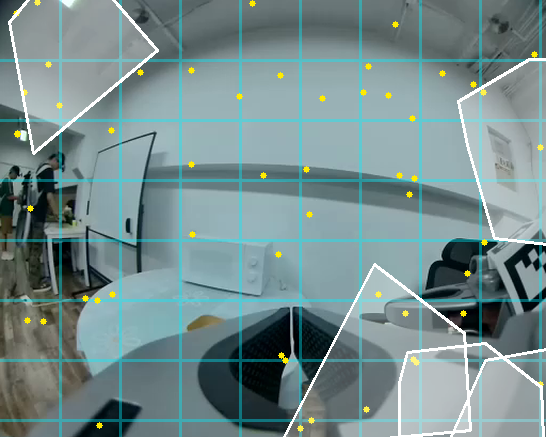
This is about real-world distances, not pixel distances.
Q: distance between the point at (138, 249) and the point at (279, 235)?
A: 107.6 centimetres.
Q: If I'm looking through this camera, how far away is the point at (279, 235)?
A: 109.1 centimetres.
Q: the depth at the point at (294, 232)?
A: 106.7 centimetres.
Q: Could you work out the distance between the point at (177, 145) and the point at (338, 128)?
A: 121.7 centimetres.
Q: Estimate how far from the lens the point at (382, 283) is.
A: 89.9 centimetres.
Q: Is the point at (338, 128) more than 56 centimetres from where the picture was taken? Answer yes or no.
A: Yes.
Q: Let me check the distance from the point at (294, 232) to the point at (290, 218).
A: 9.8 centimetres.
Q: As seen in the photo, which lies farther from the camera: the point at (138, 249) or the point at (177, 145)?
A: The point at (177, 145).
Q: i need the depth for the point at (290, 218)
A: 108.1 centimetres.
